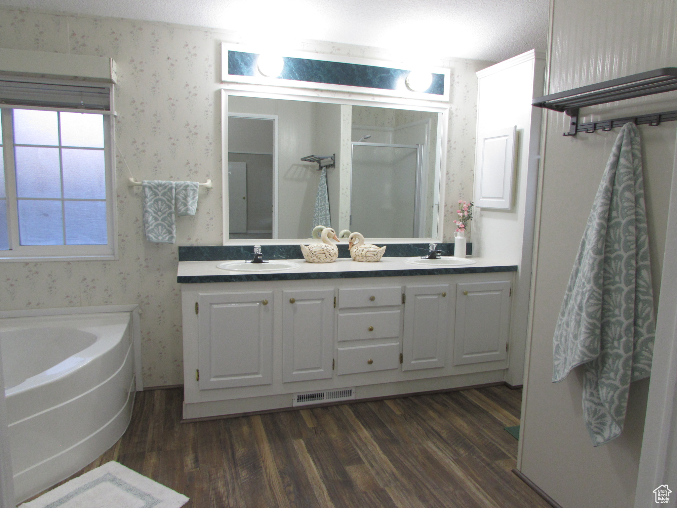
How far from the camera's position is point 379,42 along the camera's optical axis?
2.98m

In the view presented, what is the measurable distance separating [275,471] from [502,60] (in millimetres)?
3052

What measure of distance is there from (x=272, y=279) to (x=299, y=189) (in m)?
0.81

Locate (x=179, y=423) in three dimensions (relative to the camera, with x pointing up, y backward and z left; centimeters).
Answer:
(-92, -249, 86)

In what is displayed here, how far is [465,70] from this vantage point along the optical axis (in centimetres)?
329

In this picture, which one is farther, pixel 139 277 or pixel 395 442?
pixel 139 277

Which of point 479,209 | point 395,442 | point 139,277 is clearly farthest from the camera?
point 479,209

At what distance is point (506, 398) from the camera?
2914 mm

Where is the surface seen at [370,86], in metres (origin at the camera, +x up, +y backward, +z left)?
(1.13, -3.08, -0.21)

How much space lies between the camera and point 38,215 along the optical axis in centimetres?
271

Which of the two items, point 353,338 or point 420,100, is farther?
point 420,100

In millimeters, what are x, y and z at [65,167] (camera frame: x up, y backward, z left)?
(513, -2729, 1626)

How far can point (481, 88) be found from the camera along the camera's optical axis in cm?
328

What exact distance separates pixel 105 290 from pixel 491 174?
2618 mm

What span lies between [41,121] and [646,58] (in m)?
2.97

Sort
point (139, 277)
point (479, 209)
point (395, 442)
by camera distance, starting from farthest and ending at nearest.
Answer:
point (479, 209) → point (139, 277) → point (395, 442)

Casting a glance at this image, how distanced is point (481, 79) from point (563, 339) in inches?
88.7

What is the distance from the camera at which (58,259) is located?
267cm

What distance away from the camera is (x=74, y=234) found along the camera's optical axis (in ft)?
9.10

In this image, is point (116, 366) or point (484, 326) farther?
point (484, 326)

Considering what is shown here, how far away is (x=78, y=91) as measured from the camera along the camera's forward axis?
2621 millimetres

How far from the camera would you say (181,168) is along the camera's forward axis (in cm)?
281

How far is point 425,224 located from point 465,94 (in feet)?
3.22
